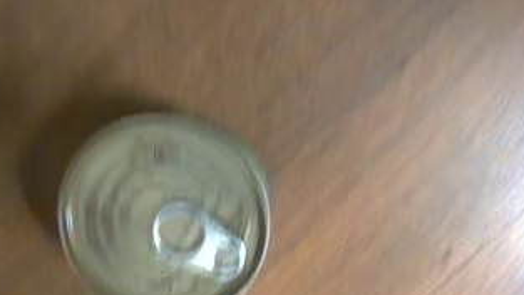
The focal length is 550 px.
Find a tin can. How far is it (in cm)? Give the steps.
Pixel: (164, 203)
Opposite edges: (59, 217), (268, 217)
Size in pixels = 268 - 59 = 209 px
True size ≈ 7.5 cm
Depth = focal length × true size / size in pixels = 550 × 7.5 / 209 = 19.7 cm
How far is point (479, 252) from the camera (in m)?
0.222
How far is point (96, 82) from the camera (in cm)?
21.8
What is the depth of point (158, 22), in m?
0.212
